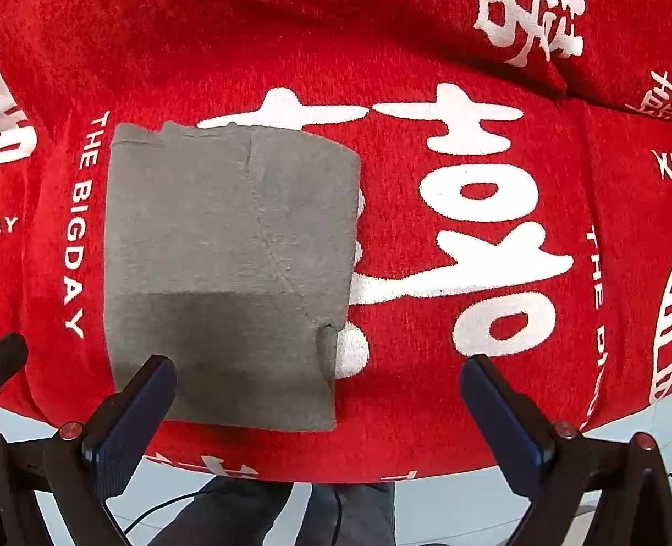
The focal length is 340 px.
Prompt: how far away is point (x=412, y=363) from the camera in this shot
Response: Roughly 27.8 centimeters from the viewpoint.

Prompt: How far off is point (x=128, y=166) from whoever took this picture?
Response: Close to 25.8 centimeters.

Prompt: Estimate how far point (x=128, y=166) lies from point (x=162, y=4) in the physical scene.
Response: That's roughly 18.5 centimeters.

